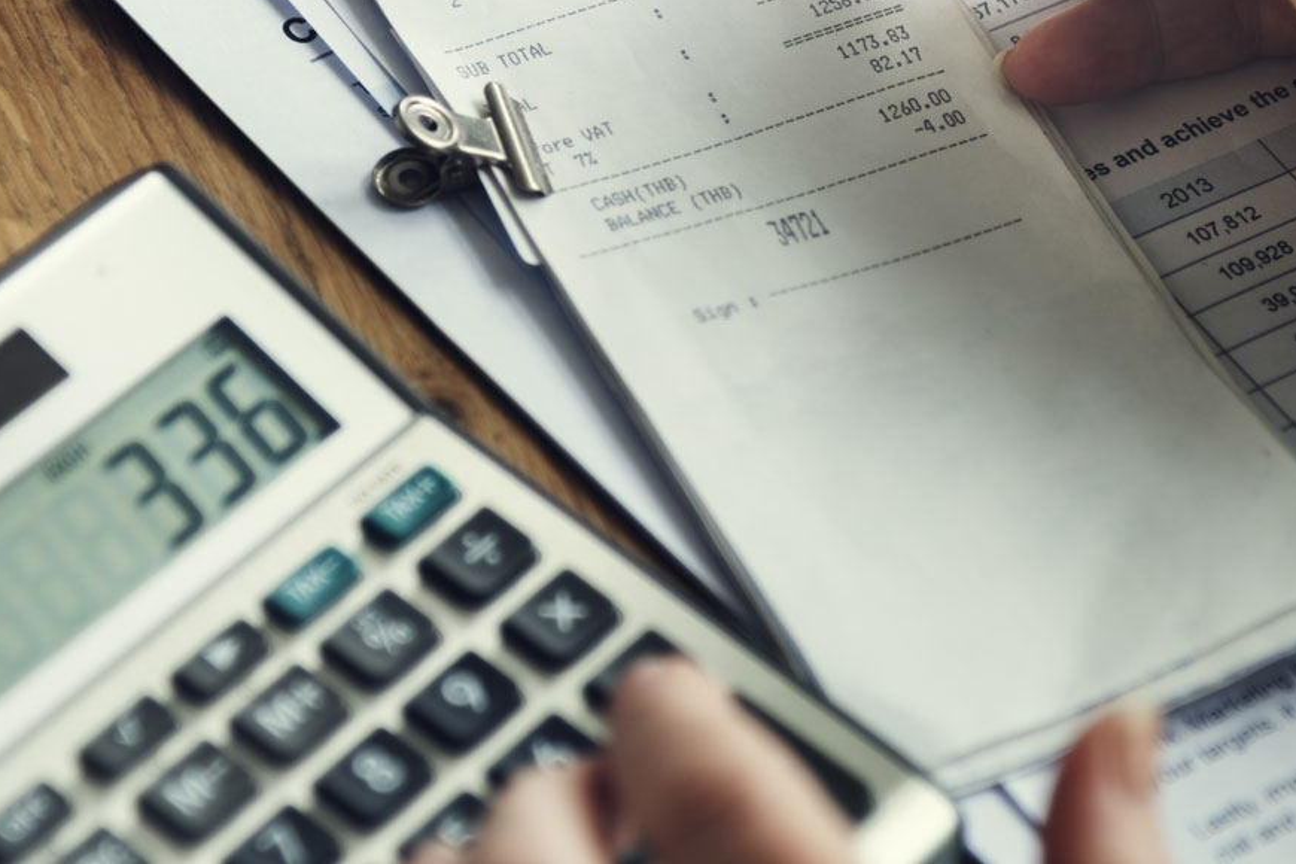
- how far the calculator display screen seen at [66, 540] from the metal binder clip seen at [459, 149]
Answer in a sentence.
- A straight line from the calculator display screen seen at [66, 540] to the metal binder clip seen at [459, 149] would be 92 mm long.
